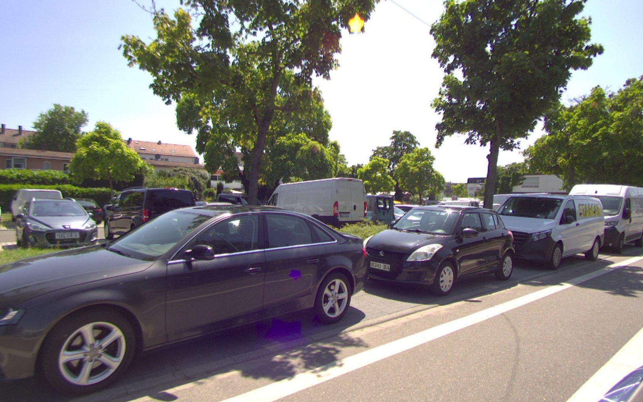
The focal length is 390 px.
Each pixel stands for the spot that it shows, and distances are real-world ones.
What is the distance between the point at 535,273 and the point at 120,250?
8.66 m

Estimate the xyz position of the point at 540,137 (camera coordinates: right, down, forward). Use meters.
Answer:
(12.06, -3.33, 22.05)

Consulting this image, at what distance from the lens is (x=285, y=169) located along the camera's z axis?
99.4 feet

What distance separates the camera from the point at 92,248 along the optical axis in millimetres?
3912

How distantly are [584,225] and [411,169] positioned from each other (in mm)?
42632

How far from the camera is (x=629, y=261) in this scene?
11917 mm

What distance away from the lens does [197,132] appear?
113 feet

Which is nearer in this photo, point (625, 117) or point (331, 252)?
point (331, 252)

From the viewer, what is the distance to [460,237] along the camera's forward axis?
711cm

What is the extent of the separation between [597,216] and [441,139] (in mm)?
6493

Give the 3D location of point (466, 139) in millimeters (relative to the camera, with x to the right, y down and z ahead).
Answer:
(6102, -2467, 16655)

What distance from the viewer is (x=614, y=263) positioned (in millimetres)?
11392

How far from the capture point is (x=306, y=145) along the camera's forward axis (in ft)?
103

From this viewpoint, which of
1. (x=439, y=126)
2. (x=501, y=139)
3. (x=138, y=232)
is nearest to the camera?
(x=138, y=232)

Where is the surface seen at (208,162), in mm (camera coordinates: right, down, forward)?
(-9409, -3091, 31684)

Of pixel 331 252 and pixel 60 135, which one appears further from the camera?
pixel 60 135

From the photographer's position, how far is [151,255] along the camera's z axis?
11.7 ft

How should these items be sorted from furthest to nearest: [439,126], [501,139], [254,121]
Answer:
[439,126] > [501,139] > [254,121]

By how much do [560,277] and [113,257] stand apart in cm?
910

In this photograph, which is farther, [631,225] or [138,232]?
[631,225]

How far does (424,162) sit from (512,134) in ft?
125

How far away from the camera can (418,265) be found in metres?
6.48

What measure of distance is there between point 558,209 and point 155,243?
10.5 meters
